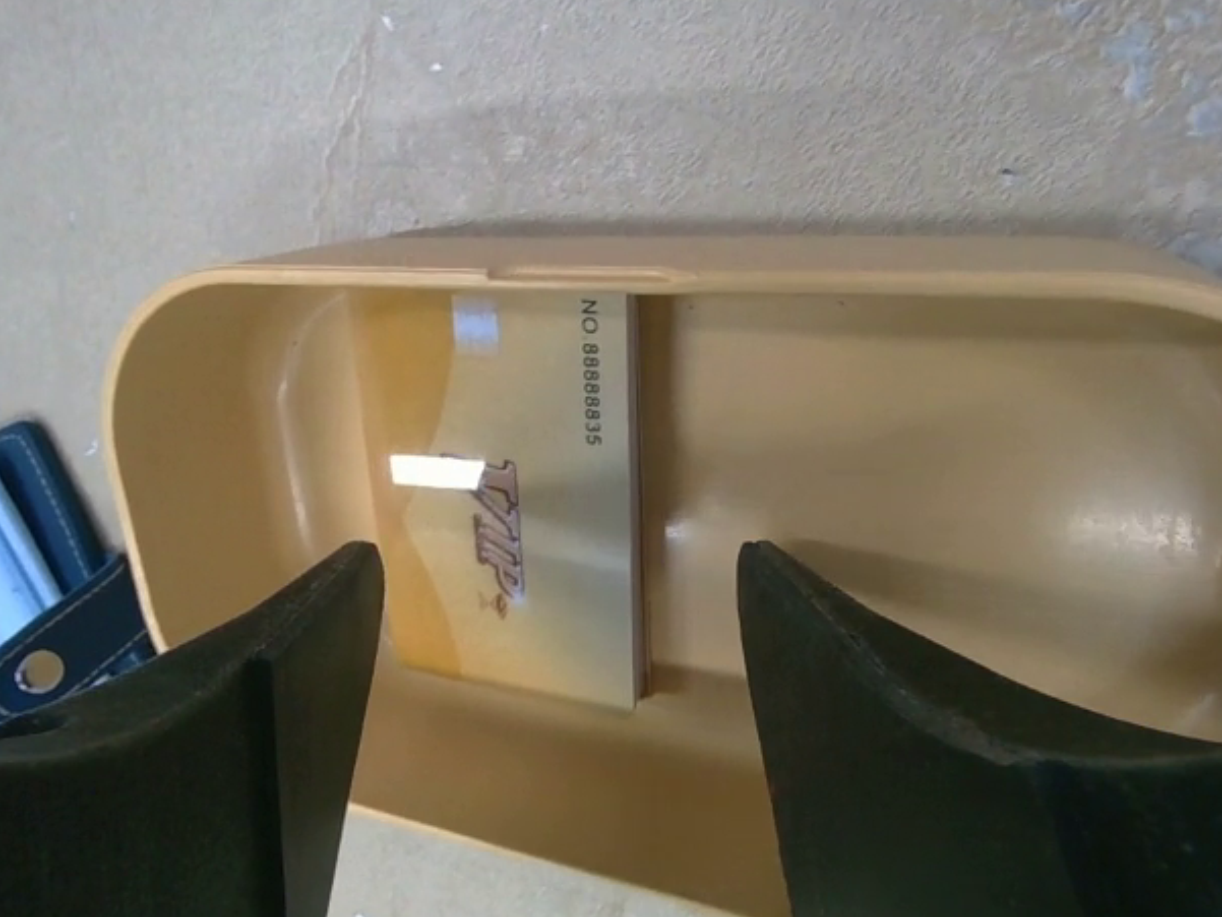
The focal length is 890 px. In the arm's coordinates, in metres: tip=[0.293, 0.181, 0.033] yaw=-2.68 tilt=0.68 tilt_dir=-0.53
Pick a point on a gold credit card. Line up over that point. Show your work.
Gold credit card: pixel (495, 371)
Where the gripper would land: (579, 538)
Gap right in the picture ~ -0.015 m
Gap up in the picture ~ 0.030 m
Picture right, in the arm's axes = (cos(yaw), sin(yaw)) = (cos(-2.68), sin(-2.68)) = (-0.895, -0.445)
Picture up, in the arm's axes = (-sin(yaw), cos(yaw)) = (0.445, -0.895)
Move = gap right * picture right + gap up * picture up = -0.015 * (-0.895, -0.445) + 0.030 * (0.445, -0.895) = (0.027, -0.020) m
Goal = tip + move = (0.293, 0.181) + (0.027, -0.020) = (0.320, 0.161) m
Distance to move = sqrt(0.027**2 + (-0.020)**2) = 0.034 m
Lined up already (within 0.02 m)? 0.034 >= 0.02, so no
